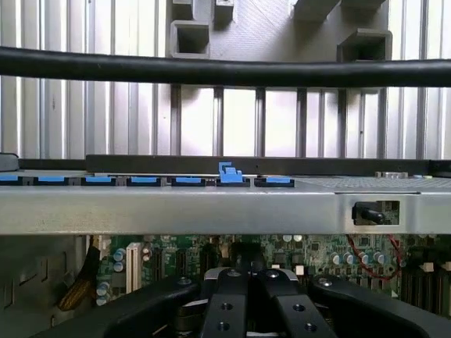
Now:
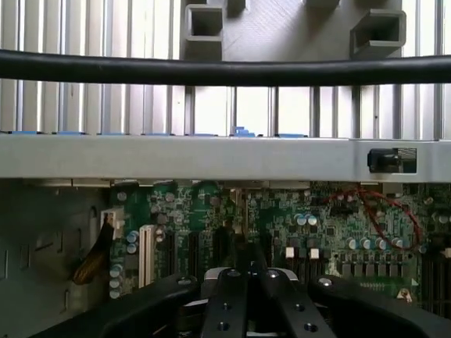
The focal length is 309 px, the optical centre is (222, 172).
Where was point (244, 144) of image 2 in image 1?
[231, 198]
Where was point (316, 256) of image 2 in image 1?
[301, 272]
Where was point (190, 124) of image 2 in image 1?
[176, 136]
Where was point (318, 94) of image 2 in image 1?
[305, 108]
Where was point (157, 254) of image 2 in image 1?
[144, 272]
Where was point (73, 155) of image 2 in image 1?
[57, 211]
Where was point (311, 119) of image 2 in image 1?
[297, 133]
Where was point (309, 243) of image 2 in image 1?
[294, 259]
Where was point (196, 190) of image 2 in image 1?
hidden
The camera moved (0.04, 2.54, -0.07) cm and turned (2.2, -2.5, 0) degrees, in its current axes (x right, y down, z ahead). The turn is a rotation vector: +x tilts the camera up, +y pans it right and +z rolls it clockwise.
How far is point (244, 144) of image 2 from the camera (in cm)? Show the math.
In image 1: (231, 198)
Lens distortion: small
Without the rotation = (231, 198) rotated by (-2.2, 2.5, 0) degrees = (245, 210)
Shift in y = 210 - 144 = 66 px
Pixels from centre = 210 - 172 = 38 px
Depth = (focal length * move down - pixels from centre * move ahead) / shift = (309 * 2.54 - 38 * (-0.07)) / 66 = (784.86 - (-2.66)) / 66 = 787.52 / 66 = 11.9 cm
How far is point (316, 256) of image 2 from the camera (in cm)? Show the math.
In image 1: (301, 272)
Lens distortion: small
Without the rotation = (301, 272) rotated by (-2.2, 2.5, 0) degrees = (317, 287)
Shift in y = 287 - 256 = 31 px
Pixels from centre = 287 - 172 = 115 px
Depth = (focal length * move down - pixels from centre * move ahead) / shift = (309 * 2.54 - 115 * (-0.07)) / 31 = (784.86 - (-8.05)) / 31 = 792.91 / 31 = 25.6 cm
